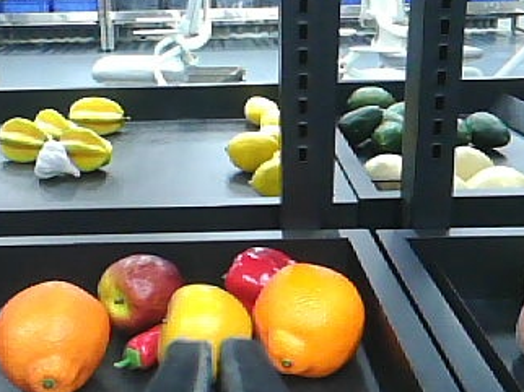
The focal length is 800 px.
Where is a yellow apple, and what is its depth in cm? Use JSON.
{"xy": [204, 314], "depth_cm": 64.7}
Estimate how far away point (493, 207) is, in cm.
89.8
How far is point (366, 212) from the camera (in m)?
0.906
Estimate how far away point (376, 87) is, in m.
1.555
